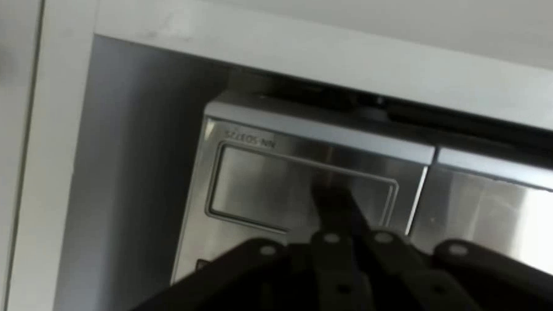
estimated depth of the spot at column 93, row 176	7.1 in
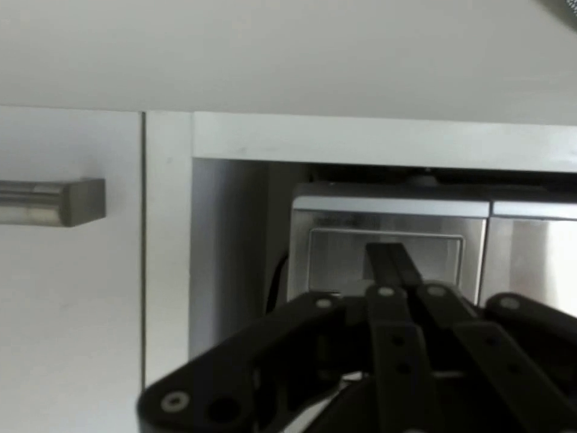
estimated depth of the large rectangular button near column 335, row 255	7.6 in
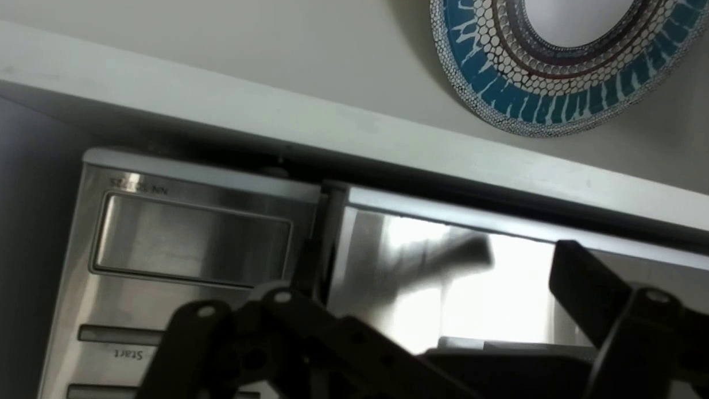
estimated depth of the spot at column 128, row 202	5.9 in
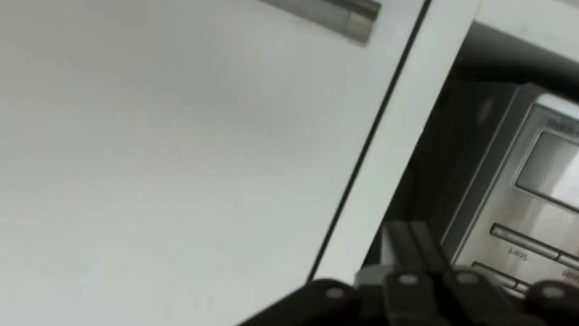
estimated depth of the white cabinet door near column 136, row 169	10.0 in
